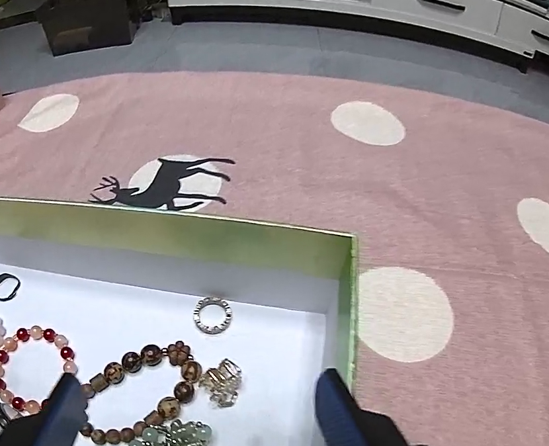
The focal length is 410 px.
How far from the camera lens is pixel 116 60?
1393mm

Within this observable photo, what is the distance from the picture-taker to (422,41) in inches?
63.70

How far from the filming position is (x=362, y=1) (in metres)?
1.50

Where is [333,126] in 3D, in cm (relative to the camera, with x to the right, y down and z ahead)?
(5.6, -8.9, 36.8)

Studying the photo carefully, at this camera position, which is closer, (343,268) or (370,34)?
(343,268)

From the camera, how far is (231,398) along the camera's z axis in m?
0.20

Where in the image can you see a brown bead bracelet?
[142,392]

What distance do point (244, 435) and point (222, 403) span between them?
0.02 meters

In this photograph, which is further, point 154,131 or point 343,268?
point 154,131

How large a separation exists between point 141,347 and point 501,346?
0.23 meters

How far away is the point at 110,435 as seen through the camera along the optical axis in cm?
17.5

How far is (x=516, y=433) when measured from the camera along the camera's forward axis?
0.627 ft

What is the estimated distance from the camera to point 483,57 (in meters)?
1.64

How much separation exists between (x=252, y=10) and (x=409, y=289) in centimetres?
162.7

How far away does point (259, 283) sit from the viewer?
218 millimetres

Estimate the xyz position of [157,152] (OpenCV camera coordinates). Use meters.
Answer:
(-0.097, -0.061, 0.332)

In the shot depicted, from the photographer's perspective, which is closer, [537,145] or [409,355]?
[409,355]

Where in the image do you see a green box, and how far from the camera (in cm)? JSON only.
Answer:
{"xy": [347, 306], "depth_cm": 17.0}

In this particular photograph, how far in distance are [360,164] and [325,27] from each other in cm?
152.8
